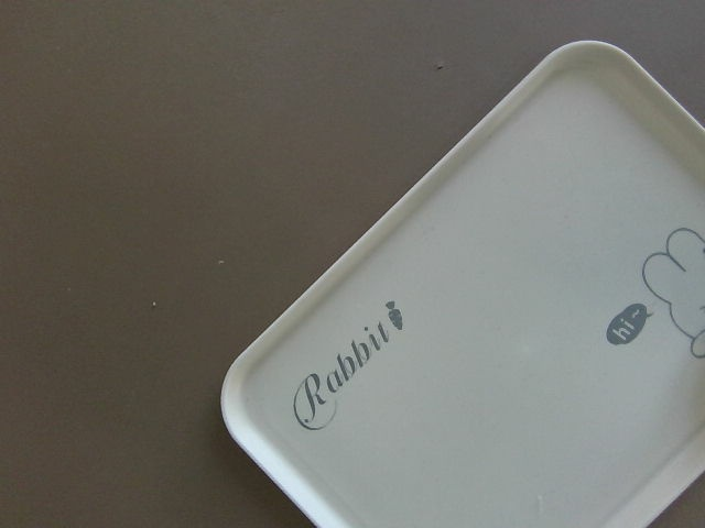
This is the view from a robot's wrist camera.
What's the depth of the spot at pixel (519,253) in this frame? Write numbers in words.
Answer: Twenty-nine centimetres.
Estimate how far from the lens the spot at pixel (197,450) is. Write numbers in words.
Answer: Thirty centimetres.
Estimate, in the real 3D scene, the distance from the spot at pixel (603,109) to the spot at pixel (15,155). Write numbers in words.
Answer: Thirty-five centimetres.
Check: the spot at pixel (517,41) nearer than 18 centimetres to camera? True or false?
Answer: False.
Work out how far the spot at pixel (15,155) is from the camera's viewpoint. Write numbers in words.
Answer: Thirty-one centimetres.
Judging from the image, how far is the spot at pixel (519,253) from the spot at pixel (197,450)? Write numbers in words.
Answer: Twenty-two centimetres.
